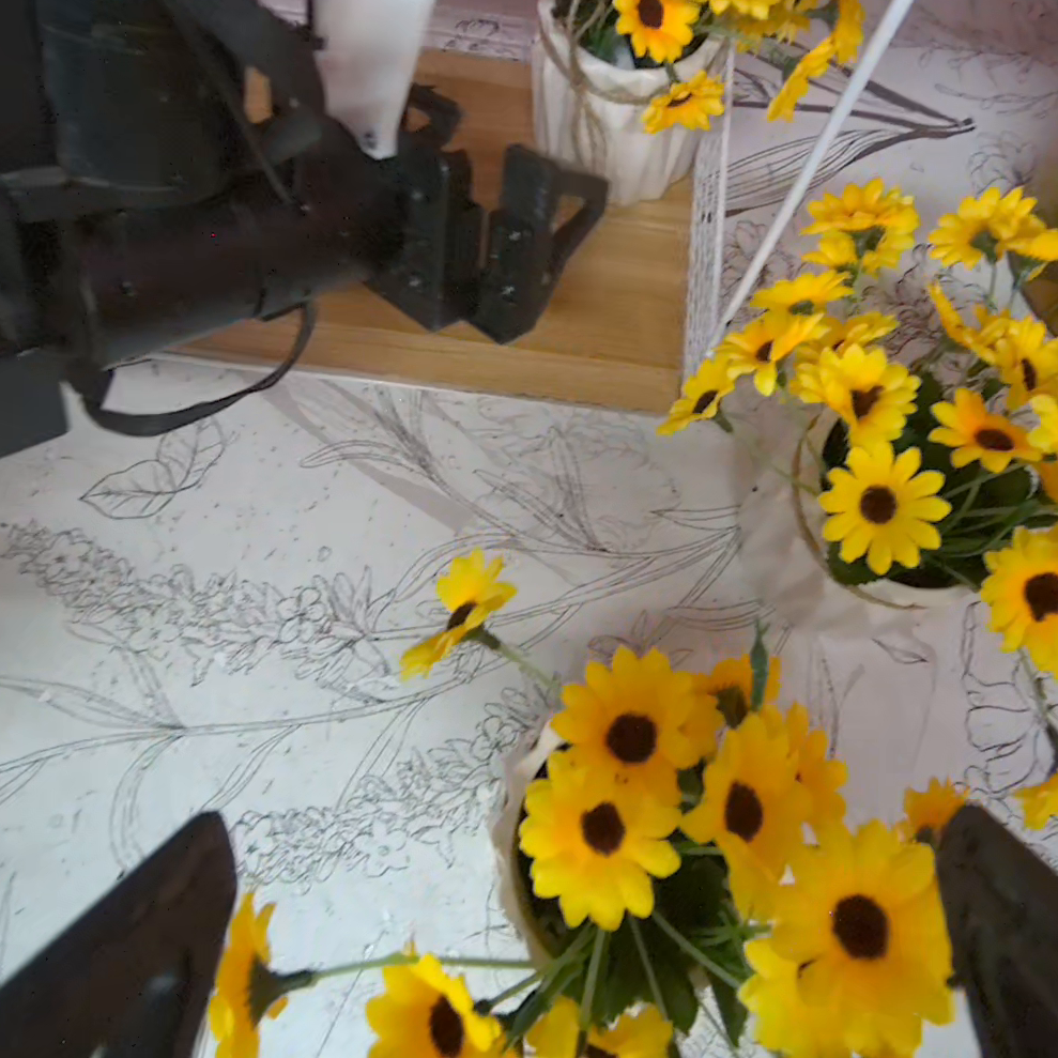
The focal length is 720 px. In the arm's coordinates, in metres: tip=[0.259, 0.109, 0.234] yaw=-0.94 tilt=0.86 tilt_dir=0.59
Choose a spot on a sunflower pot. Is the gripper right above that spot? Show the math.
Sunflower pot: at (644, 838)
Where the gripper would land: (572, 816)
Gap right in the picture ≈ 0.018 m
Gap up in the picture ≈ -0.004 m
Picture right, in the arm's axes = (cos(yaw), sin(yaw)) = (cos(-0.94), sin(-0.94)) = (0.590, -0.808)
Picture up, in the arm's axes = (-sin(yaw), cos(yaw)) = (0.808, 0.590)
Move = gap right × picture right + gap up × picture up = 0.018 × (0.590, -0.808) + (-0.004) × (0.808, 0.590) = (0.007, -0.017) m
Goal = tip + move = (0.259, 0.109) + (0.007, -0.017) = (0.266, 0.092) m
Distance to move = √(0.007² + (-0.017)²) = 0.018 m
Lined up (within 0.02 m)? 0.018 < 0.02, so yes
